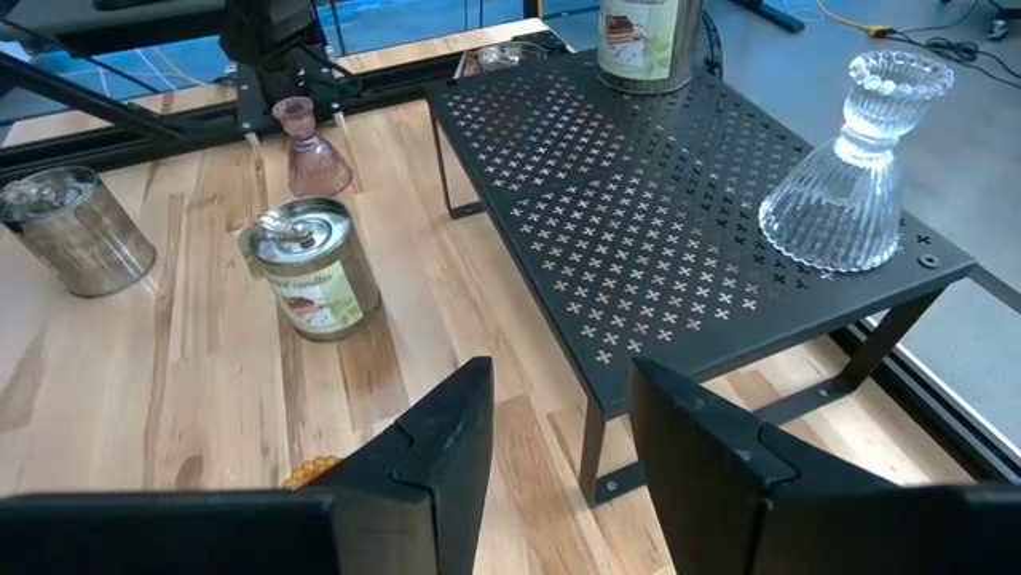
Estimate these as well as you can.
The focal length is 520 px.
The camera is 33.3 cm above the tabletop.
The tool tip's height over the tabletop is 23.9 cm.
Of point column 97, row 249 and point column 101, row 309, point column 101, row 309 is lower.
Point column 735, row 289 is 13.5 cm above the tabletop.
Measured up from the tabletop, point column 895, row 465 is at 0.0 cm.
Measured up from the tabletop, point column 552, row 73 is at 13.2 cm.
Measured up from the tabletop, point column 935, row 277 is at 13.4 cm.
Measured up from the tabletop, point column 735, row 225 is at 13.5 cm.
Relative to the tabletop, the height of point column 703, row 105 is 13.4 cm.
